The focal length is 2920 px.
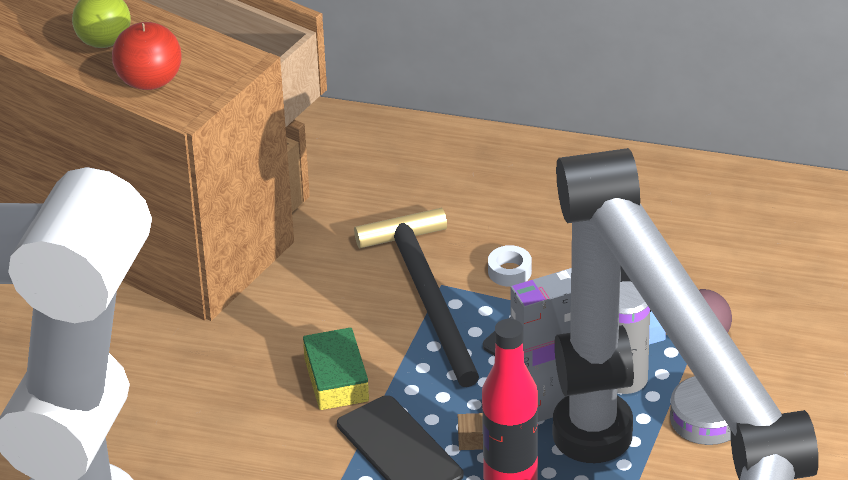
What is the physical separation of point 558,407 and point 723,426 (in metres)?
0.19

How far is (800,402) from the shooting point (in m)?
3.33

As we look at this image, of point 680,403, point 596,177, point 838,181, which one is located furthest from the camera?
point 838,181

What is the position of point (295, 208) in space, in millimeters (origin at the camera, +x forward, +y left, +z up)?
(3583, 157, 39)

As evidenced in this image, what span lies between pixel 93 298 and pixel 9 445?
27.2 cm

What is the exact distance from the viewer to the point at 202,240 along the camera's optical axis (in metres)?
3.38

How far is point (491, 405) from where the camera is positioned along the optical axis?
10.329 feet

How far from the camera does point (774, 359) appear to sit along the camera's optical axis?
338.7cm

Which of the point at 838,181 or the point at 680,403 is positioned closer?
the point at 680,403

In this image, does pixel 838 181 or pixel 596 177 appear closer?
pixel 596 177

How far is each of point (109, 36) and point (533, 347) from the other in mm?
610

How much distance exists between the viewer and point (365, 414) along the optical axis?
130.95 inches

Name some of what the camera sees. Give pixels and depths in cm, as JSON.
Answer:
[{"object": "block", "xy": [470, 431], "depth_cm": 327.2}, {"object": "hammer", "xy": [424, 280], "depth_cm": 346.6}]

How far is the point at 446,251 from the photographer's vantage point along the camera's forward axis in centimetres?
354.1

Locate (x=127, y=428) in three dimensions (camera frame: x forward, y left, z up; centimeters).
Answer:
(333.2, 33.8, -21.5)

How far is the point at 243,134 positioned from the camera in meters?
3.37

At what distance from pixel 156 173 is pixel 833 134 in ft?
2.86

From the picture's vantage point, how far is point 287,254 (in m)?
3.54
